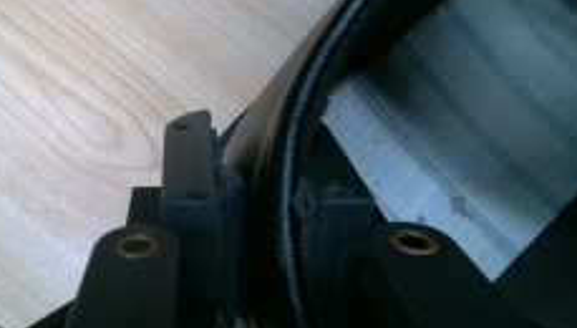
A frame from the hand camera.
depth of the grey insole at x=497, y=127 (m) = 0.17
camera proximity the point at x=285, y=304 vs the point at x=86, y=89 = point at x=285, y=304
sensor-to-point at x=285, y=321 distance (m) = 0.08
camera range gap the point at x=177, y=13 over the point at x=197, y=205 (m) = 0.09
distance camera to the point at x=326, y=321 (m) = 0.08
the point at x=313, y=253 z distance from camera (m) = 0.08
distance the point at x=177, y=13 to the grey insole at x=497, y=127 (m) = 0.10
